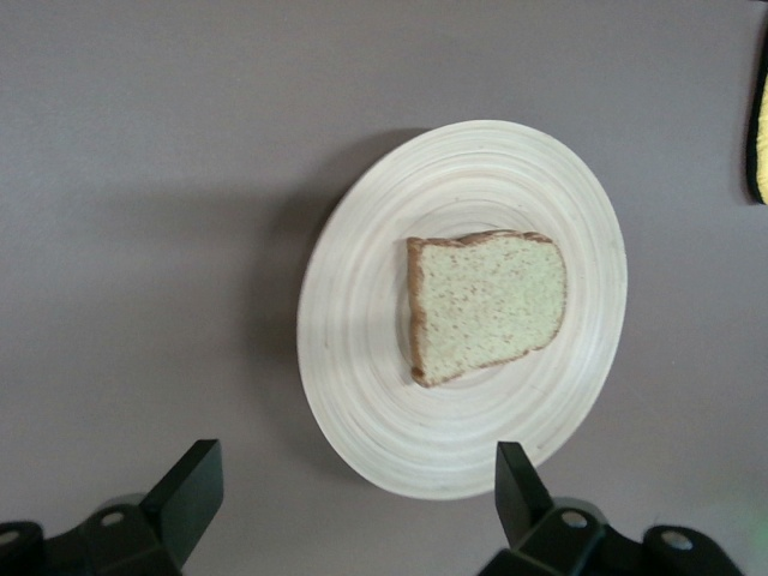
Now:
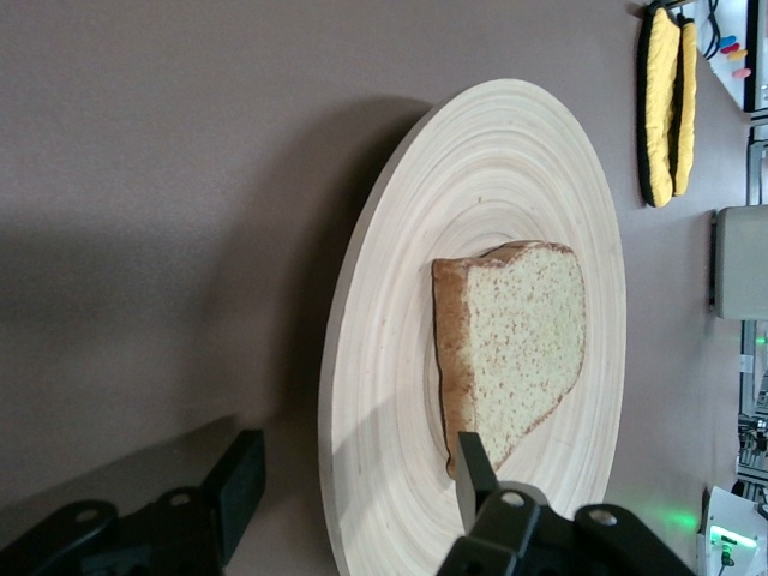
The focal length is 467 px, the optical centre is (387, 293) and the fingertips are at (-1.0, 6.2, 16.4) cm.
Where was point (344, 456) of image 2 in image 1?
[312, 334]
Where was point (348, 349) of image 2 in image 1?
[317, 280]
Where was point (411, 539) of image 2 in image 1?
[367, 401]
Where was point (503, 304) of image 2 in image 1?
[461, 272]
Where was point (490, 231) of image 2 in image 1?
[471, 220]
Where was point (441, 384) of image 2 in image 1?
[411, 318]
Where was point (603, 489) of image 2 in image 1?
[568, 433]
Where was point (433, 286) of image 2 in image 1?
[408, 254]
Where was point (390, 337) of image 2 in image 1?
[363, 280]
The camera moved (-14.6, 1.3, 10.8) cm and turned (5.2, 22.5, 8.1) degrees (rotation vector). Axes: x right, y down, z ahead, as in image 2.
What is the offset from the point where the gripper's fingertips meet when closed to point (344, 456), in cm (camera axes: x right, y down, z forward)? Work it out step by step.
Same point in image 1: (312, 334)
Lens distortion: small
Corrected for the turn = (312, 334) rotated by (-5.2, -22.5, -8.1) degrees = (109, 414)
Parallax in x = 109 − 344 = -235 px
Pixels from centre = 109 − 387 = -278 px
Depth = (focal length × move right − pixels from centre × move ahead) / parallax = (467 × (-14.6) − (-278) × 10.8) / (-235) = (-6818.2 − (-3002.4)) / (-235) = -3815.8 / (-235) = 16.2 cm
Right of the camera = (x − centre x) × depth / focal length = (344 − 387) × 16.2 / 467 = -1.5 cm
Down from the camera = (y − centre y) × depth / focal length = (456 − 293) × 16.2 / 467 = 5.7 cm
Offset = (right, down, depth) − fingertips = (-1.5, 5.7, 16.2) − (-1.0, 6.2, 16.4) = (-0.5, -0.5, -0.2) cm
Between the fingers? yes
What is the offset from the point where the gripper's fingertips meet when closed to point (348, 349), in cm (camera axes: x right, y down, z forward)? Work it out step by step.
Same point in image 1: (317, 280)
Lens distortion: small
Corrected for the turn = (317, 280) rotated by (-5.2, -22.5, -8.1) degrees = (108, 350)
Parallax in x = 108 − 348 = -240 px
Pixels from centre = 108 − 387 = -279 px
Depth = (focal length × move right − pixels from centre × move ahead) / parallax = (467 × (-14.6) − (-279) × 10.8) / (-240) = (-6818.2 − (-3013.2)) / (-240) = -3805 / (-240) = 15.9 cm
Right of the camera = (x − centre x) × depth / focal length = (348 − 387) × 15.9 / 467 = -1.3 cm
Down from the camera = (y − centre y) × depth / focal length = (349 − 293) × 15.9 / 467 = 1.9 cm
Offset = (right, down, depth) − fingertips = (-1.3, 1.9, 15.9) − (-1.0, 6.2, 16.4) = (-0.3, -4.3, -0.5) cm
Between the fingers? no
